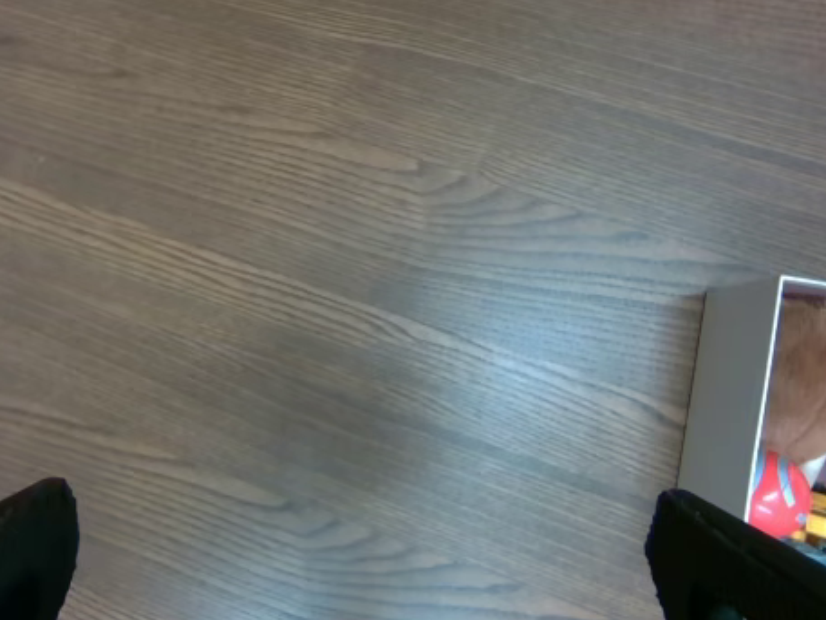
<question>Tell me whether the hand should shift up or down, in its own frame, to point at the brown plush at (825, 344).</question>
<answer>The gripper should go down.</answer>
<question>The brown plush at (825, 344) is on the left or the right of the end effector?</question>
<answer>Right for the brown plush at (825, 344).</answer>
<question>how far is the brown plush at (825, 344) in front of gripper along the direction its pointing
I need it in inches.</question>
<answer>Estimated 9.4 in.</answer>
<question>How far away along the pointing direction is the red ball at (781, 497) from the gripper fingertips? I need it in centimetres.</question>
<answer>I'd say 20.4 cm.</answer>
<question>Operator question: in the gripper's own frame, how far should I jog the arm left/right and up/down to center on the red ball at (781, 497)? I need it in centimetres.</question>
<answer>The gripper should go 26.1 cm right and 20.0 cm down.</answer>
